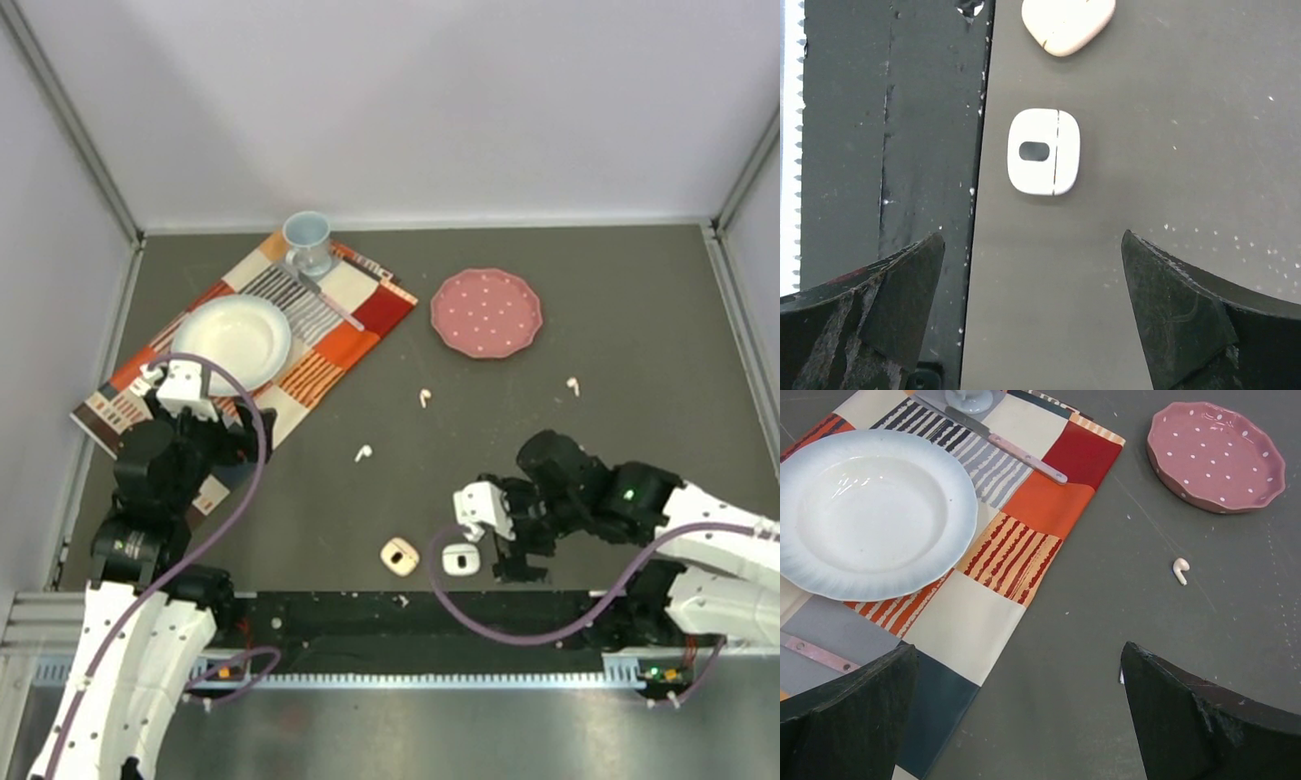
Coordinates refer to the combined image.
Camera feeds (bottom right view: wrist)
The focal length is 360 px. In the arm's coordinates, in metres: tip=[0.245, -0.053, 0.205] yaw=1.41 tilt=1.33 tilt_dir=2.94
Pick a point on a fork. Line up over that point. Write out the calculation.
Fork: at (784, 639)
Where the gripper would land: (991, 721)
Error right in the picture ≈ -0.193 m
Error up in the picture ≈ 0.066 m
Picture right, in the arm's axes = (cos(yaw), sin(yaw)) = (cos(1.41), sin(1.41)) = (0.160, 0.987)
Picture up, in the arm's axes = (-sin(yaw), cos(yaw)) = (-0.987, 0.160)
Move = error right · picture right + error up · picture up = -0.193 · (0.160, 0.987) + 0.066 · (-0.987, 0.160) = (-0.096, -0.180) m
Target = tip + move = (0.245, -0.053) + (-0.096, -0.180) = (0.149, -0.233) m
Distance to move = √((-0.096)² + (-0.180)²) = 0.204 m
Lined up to begin with (within 0.02 m)? 0.204 ≥ 0.02, so no
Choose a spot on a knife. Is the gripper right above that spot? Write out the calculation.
Knife: at (1011, 452)
Where the gripper would land: (991, 721)
Error right in the picture ≈ 0.013 m
Error up in the picture ≈ 0.326 m
Picture right, in the arm's axes = (cos(yaw), sin(yaw)) = (cos(1.41), sin(1.41)) = (0.160, 0.987)
Picture up, in the arm's axes = (-sin(yaw), cos(yaw)) = (-0.987, 0.160)
Move = error right · picture right + error up · picture up = 0.013 · (0.160, 0.987) + 0.326 · (-0.987, 0.160) = (-0.320, 0.065) m
Target = tip + move = (0.245, -0.053) + (-0.320, 0.065) = (-0.075, 0.012) m
Distance to move = √((-0.320)² + 0.065²) = 0.327 m
Lined up (within 0.02 m)? 0.327 ≥ 0.02, so no
